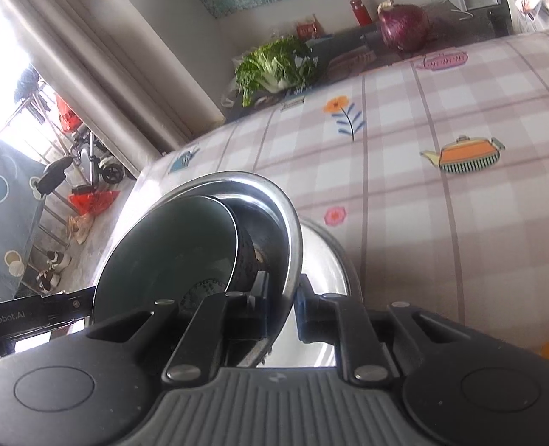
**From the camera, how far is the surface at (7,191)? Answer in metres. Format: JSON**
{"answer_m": 1.666}

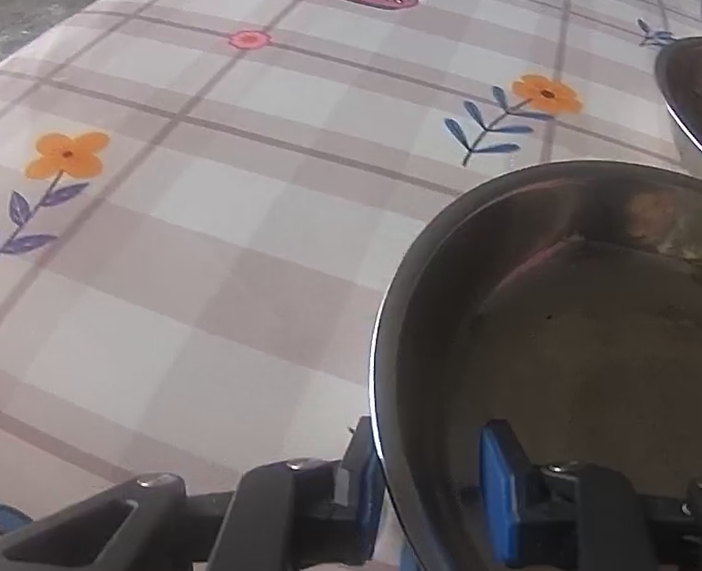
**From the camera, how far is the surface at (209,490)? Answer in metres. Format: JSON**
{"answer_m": 0.160}

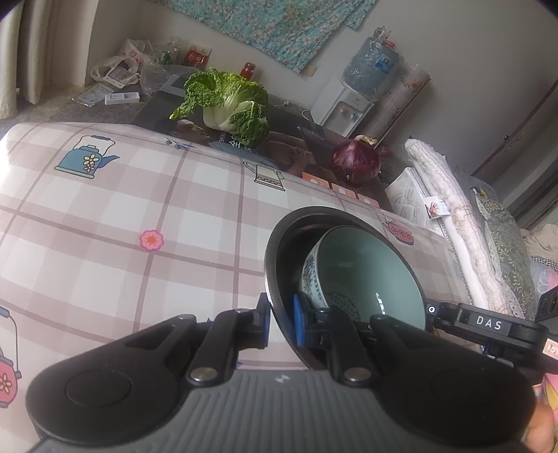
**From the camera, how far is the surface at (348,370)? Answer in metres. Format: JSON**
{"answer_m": 0.061}

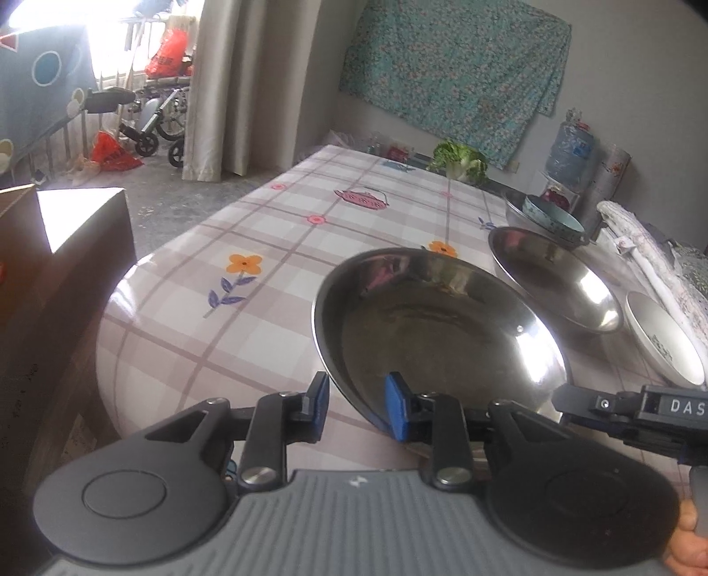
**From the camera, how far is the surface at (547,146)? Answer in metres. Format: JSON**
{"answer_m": 1.752}

